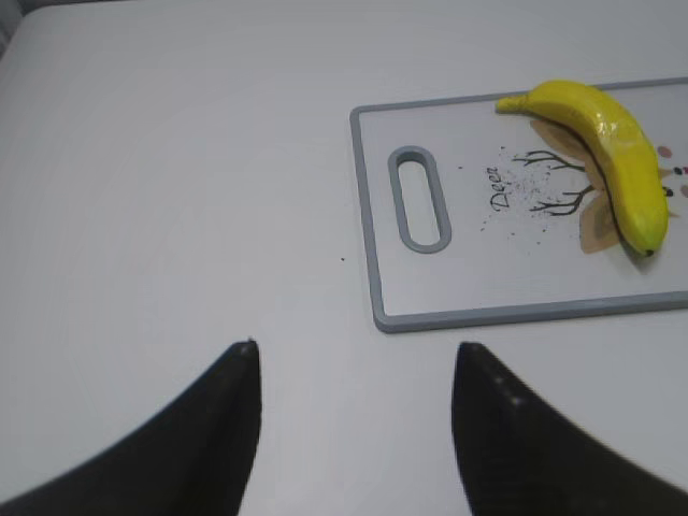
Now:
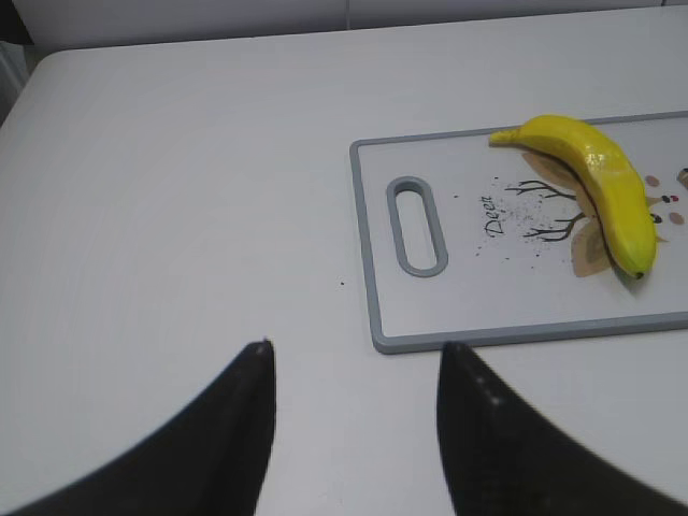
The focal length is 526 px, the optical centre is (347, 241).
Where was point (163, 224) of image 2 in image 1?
[157, 195]
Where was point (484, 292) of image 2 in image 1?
[488, 269]
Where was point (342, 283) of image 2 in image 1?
[342, 258]
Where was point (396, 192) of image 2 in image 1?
[398, 163]
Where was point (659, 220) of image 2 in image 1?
[671, 194]
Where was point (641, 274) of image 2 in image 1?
[651, 251]
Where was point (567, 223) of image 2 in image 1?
[575, 196]
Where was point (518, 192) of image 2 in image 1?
[525, 163]
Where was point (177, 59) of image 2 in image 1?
[168, 17]
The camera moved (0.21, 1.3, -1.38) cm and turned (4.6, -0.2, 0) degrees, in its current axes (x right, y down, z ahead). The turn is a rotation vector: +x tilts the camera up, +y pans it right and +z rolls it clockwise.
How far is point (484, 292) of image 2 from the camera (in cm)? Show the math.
Same point in image 1: (488, 269)
Lens distortion: small
With the camera's turn undone = (488, 269) rotated by (-4.6, 0.2, 0) degrees = (491, 312)
Shift in y = 312 − 292 = 20 px
Pixels from centre = 312 − 241 = 71 px
Depth = (focal length × move down − pixels from centre × move ahead) ÷ shift = (526 × 1.3 − 71 × (-1.38)) ÷ 20 = (683.8 − (-97.98)) ÷ 20 = 781.78 ÷ 20 = 39.1 cm
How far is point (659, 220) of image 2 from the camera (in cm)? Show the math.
Same point in image 1: (671, 194)
Lens distortion: small
With the camera's turn undone = (671, 194) rotated by (-4.6, 0.2, 0) degrees = (672, 236)
Shift in y = 236 − 220 = 16 px
Pixels from centre = 236 − 241 = -5 px
Depth = (focal length × move down − pixels from centre × move ahead) ÷ shift = (526 × 1.3 − (-5) × (-1.38)) ÷ 16 = (683.8 − 6.9) ÷ 16 = 676.9 ÷ 16 = 42.3 cm
